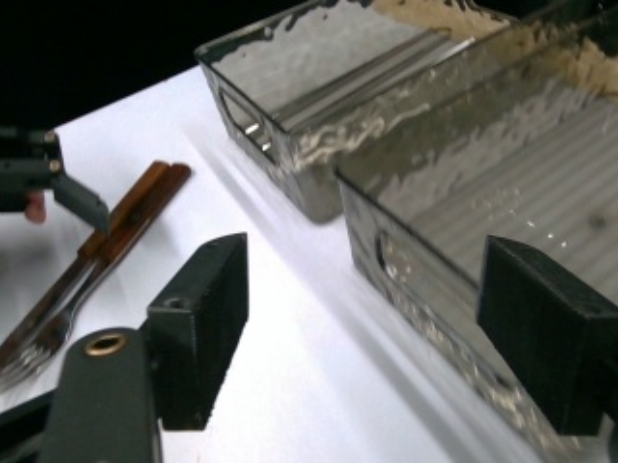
i need the depth for the spot at (49,170)
Use centimeters. Round it. Write numbers in words.
Twenty-five centimetres
depth from camera for the spot at (505,41)
Use centimeters. Round it. Write numbers in words.
Twenty-seven centimetres
how far is it the spot at (141,141) to the spot at (505,41)
Use centimeters. Round it. Write numbers in words.
Thirty-one centimetres
Would you say the spot at (228,224) lies more than 70 centimetres from where the camera is? (yes/no)
No
Could you estimate how far the spot at (418,386) is from the camera? Use centimeters. Round it. Write numbers in words.
Twenty centimetres
